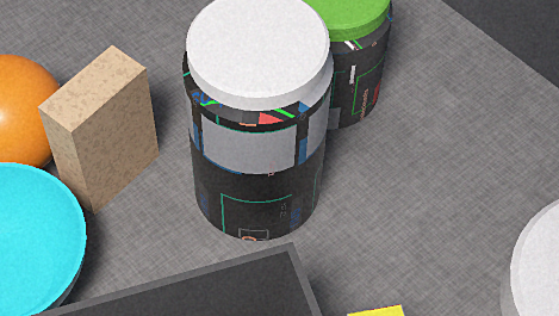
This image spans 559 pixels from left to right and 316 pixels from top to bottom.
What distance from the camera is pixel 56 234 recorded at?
578mm

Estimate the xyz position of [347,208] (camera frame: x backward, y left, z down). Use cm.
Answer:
(-61.0, -4.4, 3.2)

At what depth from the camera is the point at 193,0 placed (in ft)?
2.335

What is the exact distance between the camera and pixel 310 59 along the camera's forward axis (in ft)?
1.594

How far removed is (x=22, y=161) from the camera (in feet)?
1.890

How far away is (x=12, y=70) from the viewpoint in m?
0.575

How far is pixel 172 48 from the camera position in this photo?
2.246ft

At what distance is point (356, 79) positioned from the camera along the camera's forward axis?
1.966 feet

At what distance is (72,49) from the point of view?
68.3 cm

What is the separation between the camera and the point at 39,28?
69.4 cm
